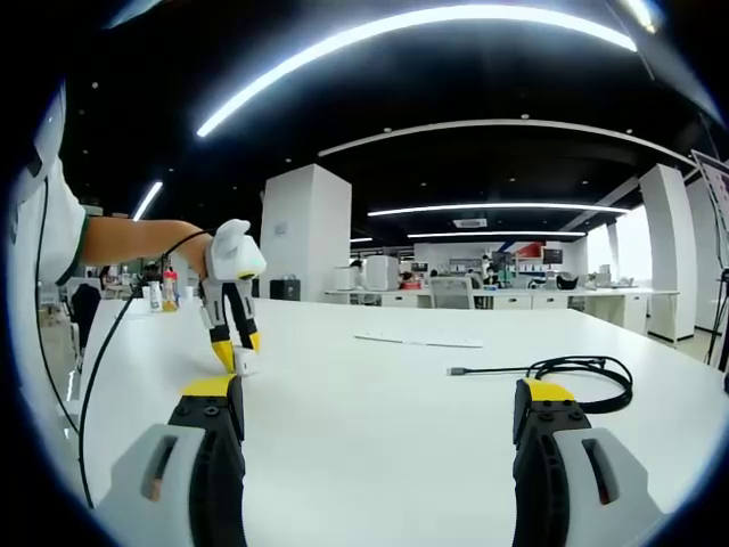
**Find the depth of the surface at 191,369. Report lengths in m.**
0.27

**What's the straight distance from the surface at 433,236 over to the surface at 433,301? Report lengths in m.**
3.53

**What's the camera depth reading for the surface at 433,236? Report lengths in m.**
5.53

